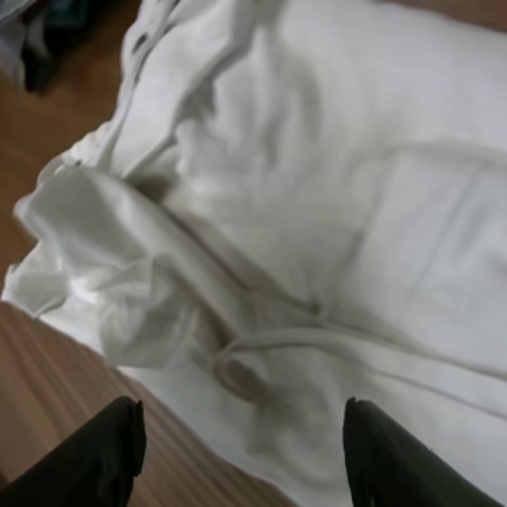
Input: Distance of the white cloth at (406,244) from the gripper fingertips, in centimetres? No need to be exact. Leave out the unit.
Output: 12
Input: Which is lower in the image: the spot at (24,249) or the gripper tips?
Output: the gripper tips
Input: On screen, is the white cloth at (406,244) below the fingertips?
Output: no
